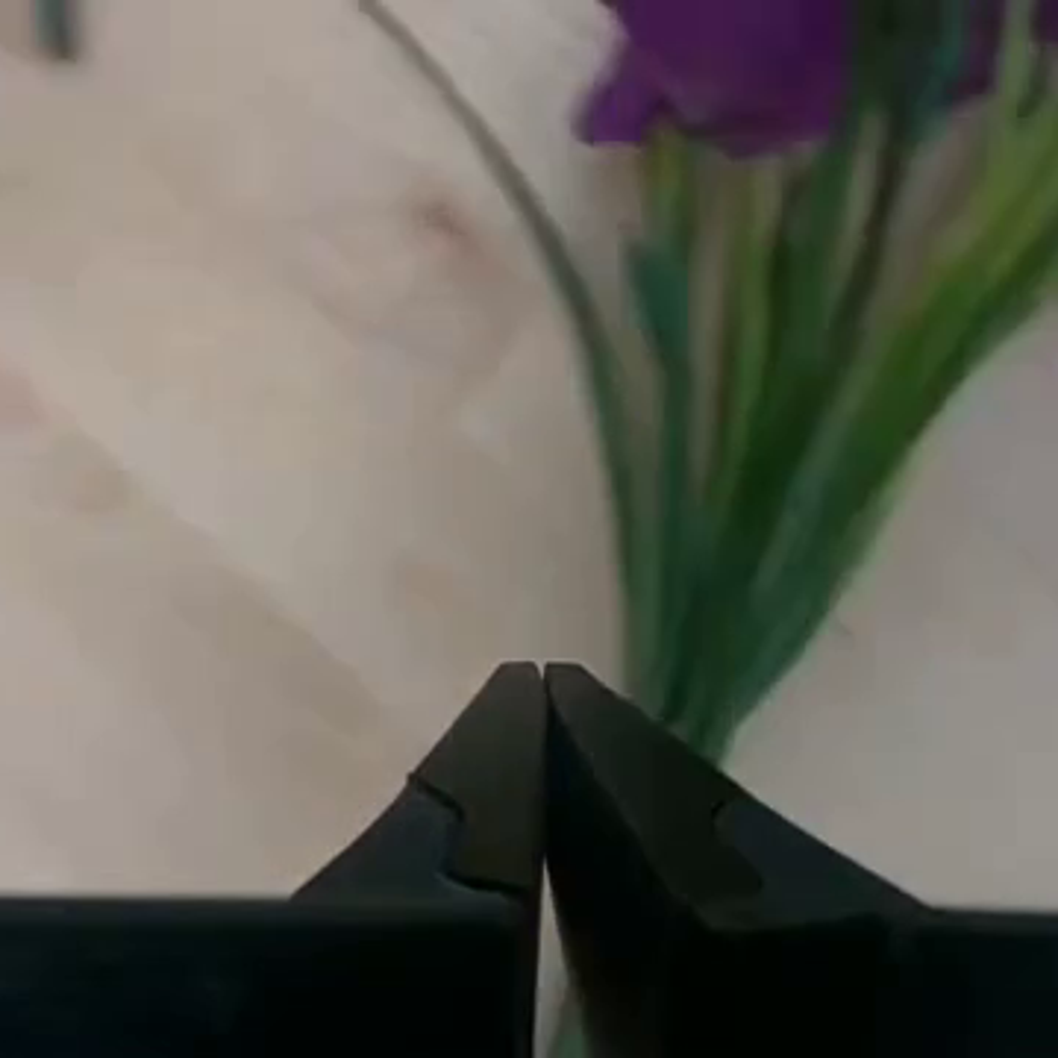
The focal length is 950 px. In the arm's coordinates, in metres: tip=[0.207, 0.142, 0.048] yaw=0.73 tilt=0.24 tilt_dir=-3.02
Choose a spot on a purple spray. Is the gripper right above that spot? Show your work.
Purple spray: at (806, 442)
Going straight down, the gripper lands at: (584, 567)
Offset right in the image ≈ 0.036 m
Offset up in the image ≈ 0.023 m
Image right, in the arm's axes = (cos(yaw), sin(yaw)) = (cos(0.73), sin(0.73)) = (0.745, 0.667)
Image up, in the arm's axes = (-sin(yaw), cos(yaw)) = (-0.667, 0.745)
Move = offset right × image right + offset up × image up = 0.036 × (0.745, 0.667) + 0.023 × (-0.667, 0.745) = (0.011, 0.041) m
New position = tip + move = (0.207, 0.142) + (0.011, 0.041) = (0.218, 0.183) m
Length of the move = √(0.011² + 0.041²) = 0.042 m
Lined up (within 0.02 m)? 0.042 ≥ 0.02, so no
